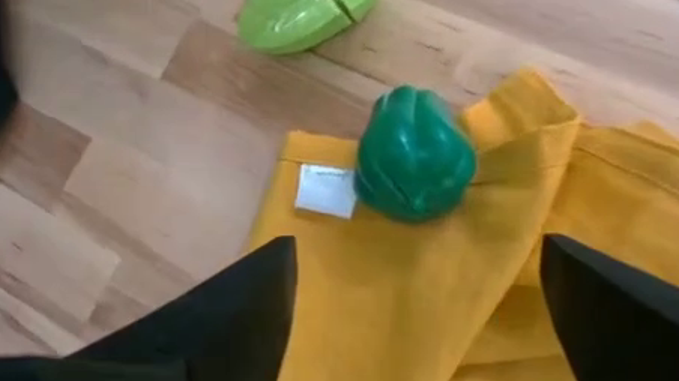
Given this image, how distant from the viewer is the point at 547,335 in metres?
0.188

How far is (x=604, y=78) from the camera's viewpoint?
20.9 centimetres

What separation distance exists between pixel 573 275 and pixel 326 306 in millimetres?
133

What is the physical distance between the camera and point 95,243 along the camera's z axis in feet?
0.840

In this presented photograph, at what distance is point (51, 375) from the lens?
0.132 ft

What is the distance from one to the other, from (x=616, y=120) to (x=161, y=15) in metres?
0.238

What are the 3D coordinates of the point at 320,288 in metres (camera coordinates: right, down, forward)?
(-0.007, 0.041, 0.209)

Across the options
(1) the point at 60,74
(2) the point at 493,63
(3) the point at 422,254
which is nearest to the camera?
(3) the point at 422,254

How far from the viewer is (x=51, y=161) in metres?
0.270

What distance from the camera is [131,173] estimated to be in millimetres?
258

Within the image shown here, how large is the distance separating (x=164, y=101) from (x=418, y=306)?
0.168 metres

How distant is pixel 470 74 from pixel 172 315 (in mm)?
189

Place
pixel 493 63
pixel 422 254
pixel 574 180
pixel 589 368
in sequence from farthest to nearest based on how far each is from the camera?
pixel 493 63, pixel 422 254, pixel 574 180, pixel 589 368

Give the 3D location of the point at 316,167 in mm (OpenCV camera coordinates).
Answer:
(-10, -11, 220)

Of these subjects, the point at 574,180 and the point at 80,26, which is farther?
the point at 80,26

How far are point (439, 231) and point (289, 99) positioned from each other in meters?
0.101

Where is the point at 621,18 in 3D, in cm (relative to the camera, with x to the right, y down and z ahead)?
(13.0, -8.0, 21.1)

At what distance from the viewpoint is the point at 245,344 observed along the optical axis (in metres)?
0.079

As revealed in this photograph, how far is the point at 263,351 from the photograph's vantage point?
8.6 centimetres

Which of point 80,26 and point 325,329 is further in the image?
point 80,26

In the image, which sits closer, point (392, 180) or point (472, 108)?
point (392, 180)

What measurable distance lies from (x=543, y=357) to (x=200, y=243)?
16.3cm

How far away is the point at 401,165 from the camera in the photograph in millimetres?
181
